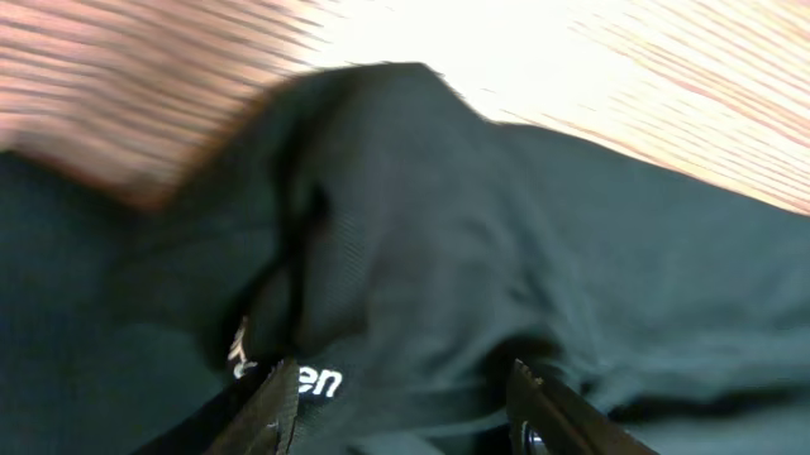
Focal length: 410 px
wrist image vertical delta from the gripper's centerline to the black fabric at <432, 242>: 0.2 cm up
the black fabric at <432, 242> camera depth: 14.9 cm
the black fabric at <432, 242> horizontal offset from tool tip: 1.0 cm to the right
